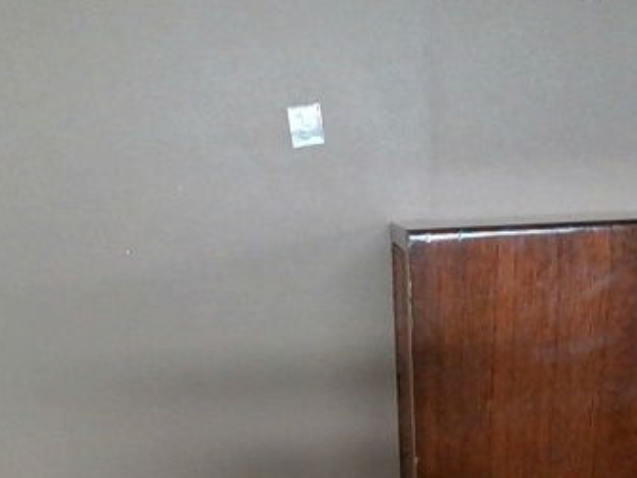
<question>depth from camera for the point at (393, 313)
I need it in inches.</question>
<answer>Roughly 21.9 in from the viewpoint.</answer>
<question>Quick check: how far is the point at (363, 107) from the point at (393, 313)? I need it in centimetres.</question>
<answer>About 15.5 cm.</answer>
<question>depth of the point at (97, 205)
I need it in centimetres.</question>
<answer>About 56.4 cm from the camera.</answer>
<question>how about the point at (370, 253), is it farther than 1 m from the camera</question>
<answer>No</answer>
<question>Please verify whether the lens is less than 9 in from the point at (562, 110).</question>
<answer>No</answer>
